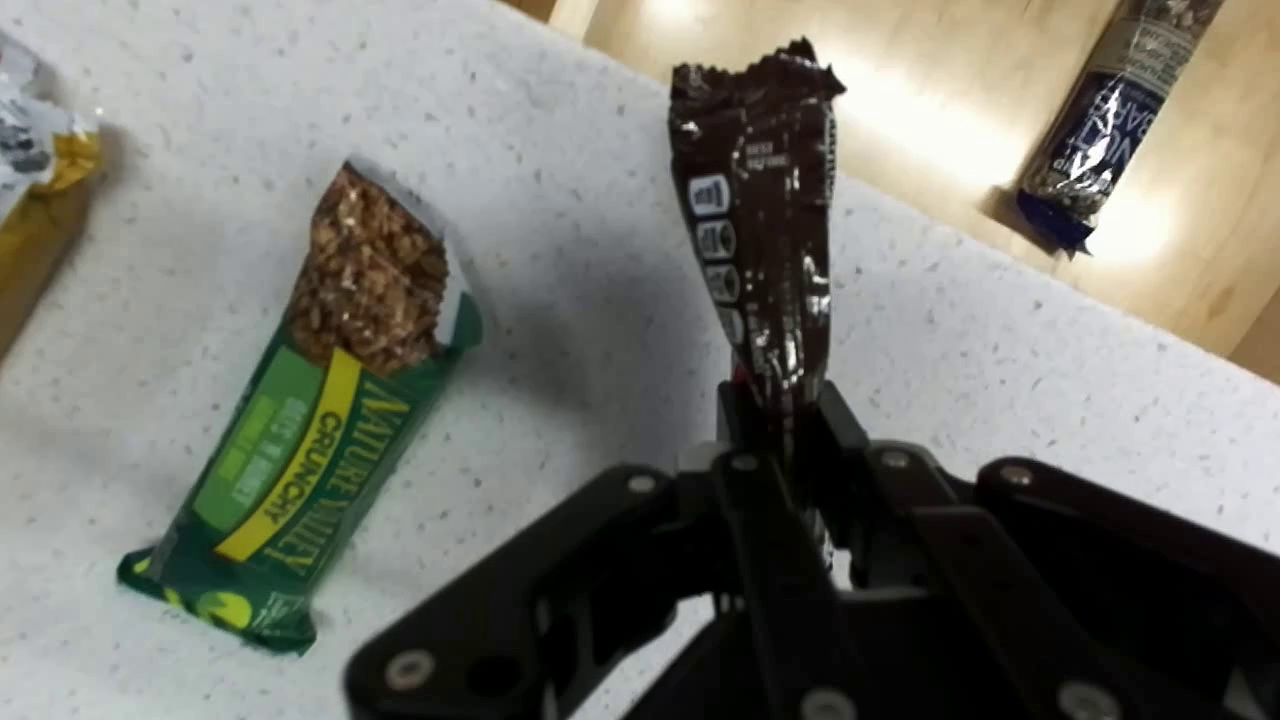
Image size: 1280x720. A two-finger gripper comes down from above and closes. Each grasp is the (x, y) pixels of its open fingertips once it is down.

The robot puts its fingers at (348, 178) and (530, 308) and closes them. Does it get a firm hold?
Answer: No

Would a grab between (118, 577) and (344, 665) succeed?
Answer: No

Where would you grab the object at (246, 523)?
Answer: [[225, 366], [432, 484]]

